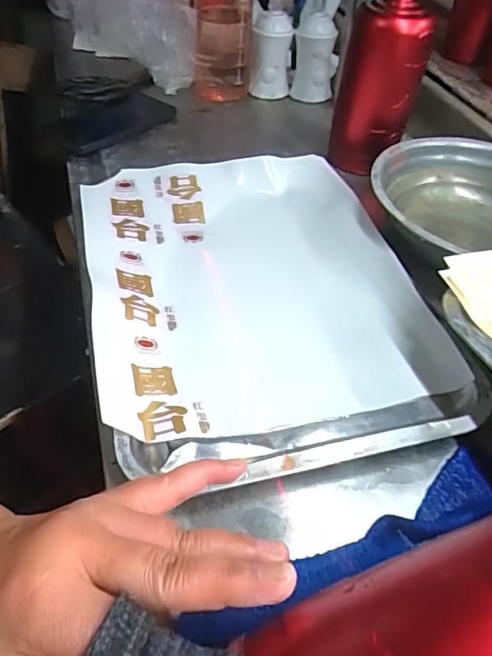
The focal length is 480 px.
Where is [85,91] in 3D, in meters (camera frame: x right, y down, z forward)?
(-0.215, -0.316, 0.633)

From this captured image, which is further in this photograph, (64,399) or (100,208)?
(64,399)

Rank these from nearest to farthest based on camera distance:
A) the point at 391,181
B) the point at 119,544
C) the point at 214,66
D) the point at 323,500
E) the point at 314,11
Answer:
the point at 119,544, the point at 323,500, the point at 391,181, the point at 314,11, the point at 214,66

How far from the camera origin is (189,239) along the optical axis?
46.2 cm

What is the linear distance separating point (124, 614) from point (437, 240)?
352 millimetres

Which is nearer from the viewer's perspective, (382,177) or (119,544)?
(119,544)

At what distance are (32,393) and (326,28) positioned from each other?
0.58 meters

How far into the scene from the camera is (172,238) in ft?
1.50

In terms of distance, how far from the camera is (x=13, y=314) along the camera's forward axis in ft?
2.03

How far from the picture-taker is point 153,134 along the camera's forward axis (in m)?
0.60

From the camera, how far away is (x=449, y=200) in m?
0.51

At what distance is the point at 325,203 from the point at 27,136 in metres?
0.95

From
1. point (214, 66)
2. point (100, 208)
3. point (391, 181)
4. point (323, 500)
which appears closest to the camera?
point (323, 500)

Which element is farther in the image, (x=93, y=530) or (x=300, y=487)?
(x=300, y=487)

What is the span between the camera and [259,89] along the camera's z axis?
2.194 feet

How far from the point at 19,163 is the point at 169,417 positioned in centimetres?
113.1

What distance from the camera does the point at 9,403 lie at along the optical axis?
1.742 ft

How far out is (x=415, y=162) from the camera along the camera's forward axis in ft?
1.68

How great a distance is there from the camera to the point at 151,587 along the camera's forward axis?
0.18 m

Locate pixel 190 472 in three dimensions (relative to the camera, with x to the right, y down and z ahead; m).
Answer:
(-0.028, 0.071, 0.242)

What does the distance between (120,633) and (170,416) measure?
162mm

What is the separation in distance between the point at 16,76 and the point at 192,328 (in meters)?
0.94

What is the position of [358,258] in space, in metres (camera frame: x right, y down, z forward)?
(0.101, -0.062, 0.436)
